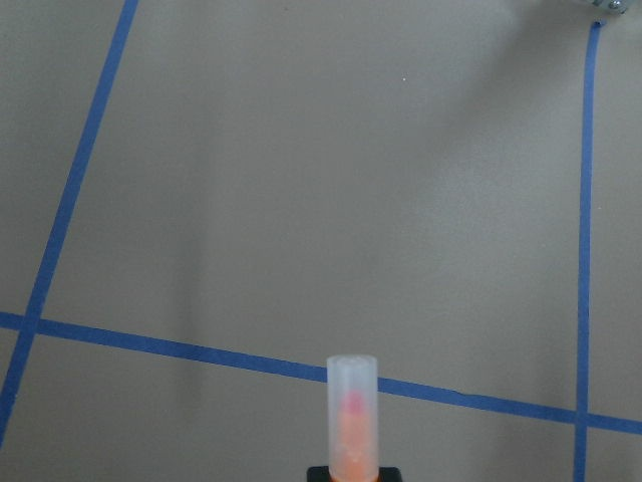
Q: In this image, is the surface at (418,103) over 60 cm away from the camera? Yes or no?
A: No
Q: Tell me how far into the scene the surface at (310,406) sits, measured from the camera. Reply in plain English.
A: Estimated at 32.7 cm.
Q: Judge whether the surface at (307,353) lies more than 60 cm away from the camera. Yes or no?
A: No
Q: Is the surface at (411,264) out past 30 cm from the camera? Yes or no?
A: Yes
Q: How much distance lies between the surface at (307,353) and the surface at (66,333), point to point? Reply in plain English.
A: I get 16.4 cm.
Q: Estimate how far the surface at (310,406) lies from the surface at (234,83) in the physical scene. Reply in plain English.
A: 25.1 cm or so.
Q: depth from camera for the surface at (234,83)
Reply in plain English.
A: It's roughly 36.8 cm from the lens.
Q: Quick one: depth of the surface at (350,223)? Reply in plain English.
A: It's about 36.0 cm away.
